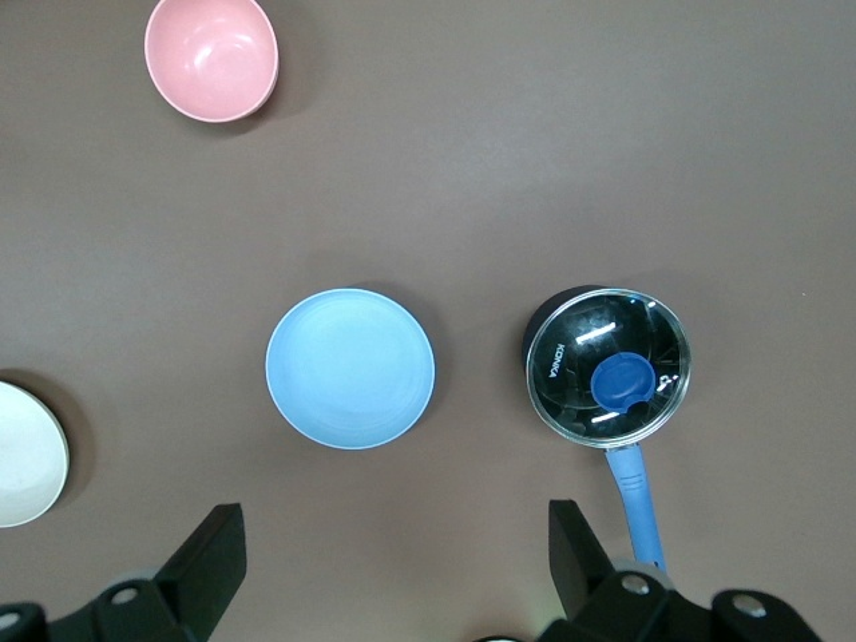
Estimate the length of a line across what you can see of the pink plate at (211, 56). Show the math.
True size ≈ 13.4 cm
Edges: (146, 61), (277, 61)
Apparent size = 277 - 146 = 131 px
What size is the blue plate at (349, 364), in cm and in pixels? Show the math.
True size ≈ 19.6 cm
Edges: (266, 369), (434, 369)
Apparent size = 434 - 266 = 168 px
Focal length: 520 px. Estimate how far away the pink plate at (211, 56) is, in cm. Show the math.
Distance = focal length × true size / apparent size = 520 × 13.4 / 131 = 53.2 cm
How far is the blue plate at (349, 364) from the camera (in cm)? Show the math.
Distance = focal length × true size / apparent size = 520 × 19.6 / 168 = 60.7 cm
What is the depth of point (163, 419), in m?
0.652
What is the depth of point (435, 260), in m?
0.608
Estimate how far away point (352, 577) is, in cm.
68.3
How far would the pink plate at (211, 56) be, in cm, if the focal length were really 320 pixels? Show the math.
Distance = focal length × true size / apparent size = 320 × 13.4 / 131 = 32.7 cm
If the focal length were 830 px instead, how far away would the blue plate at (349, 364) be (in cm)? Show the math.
Distance = focal length × true size / apparent size = 830 × 19.6 / 168 = 96.8 cm
